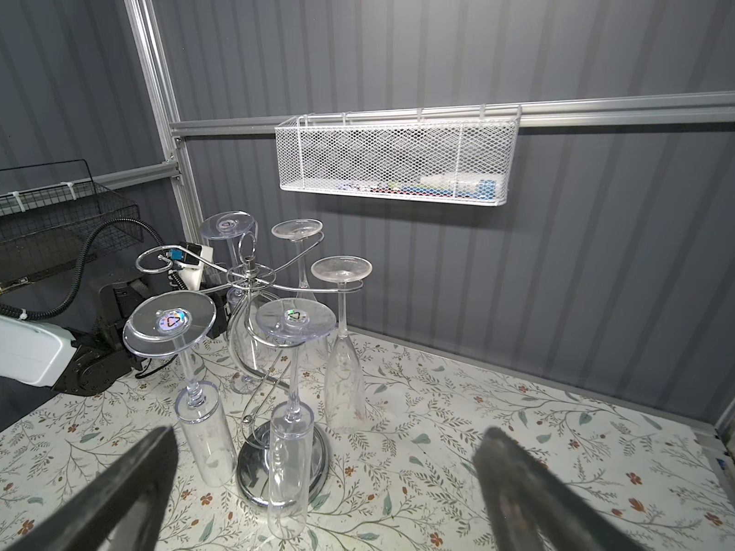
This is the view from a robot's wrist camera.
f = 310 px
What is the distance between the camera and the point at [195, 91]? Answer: Around 71.4 cm
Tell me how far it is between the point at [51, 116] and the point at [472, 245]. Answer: Around 88.2 cm
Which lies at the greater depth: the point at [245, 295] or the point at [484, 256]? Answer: The point at [484, 256]
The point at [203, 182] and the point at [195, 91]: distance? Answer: Around 22.0 cm
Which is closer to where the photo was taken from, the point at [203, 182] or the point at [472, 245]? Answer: The point at [472, 245]
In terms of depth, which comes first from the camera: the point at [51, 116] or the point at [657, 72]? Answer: The point at [657, 72]
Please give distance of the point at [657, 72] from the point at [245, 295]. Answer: Around 58.8 cm
